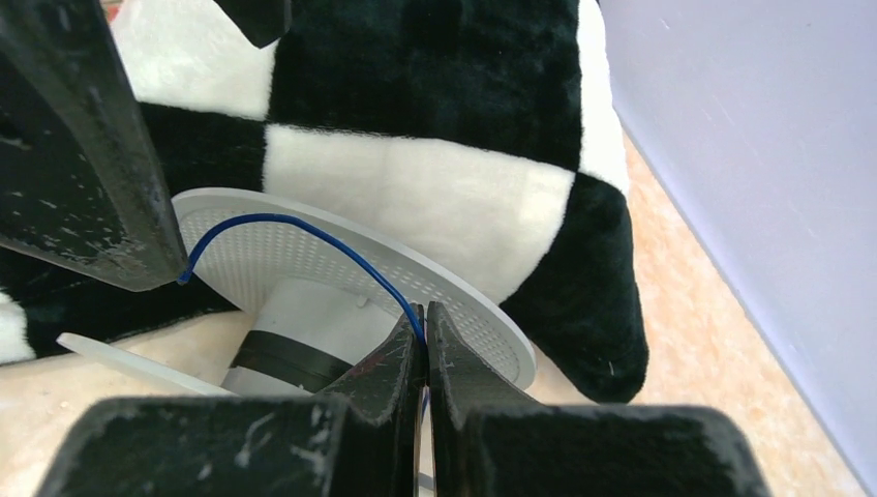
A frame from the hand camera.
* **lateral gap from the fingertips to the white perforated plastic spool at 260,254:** 76 mm left.
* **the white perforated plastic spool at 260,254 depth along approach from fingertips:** 47 mm.
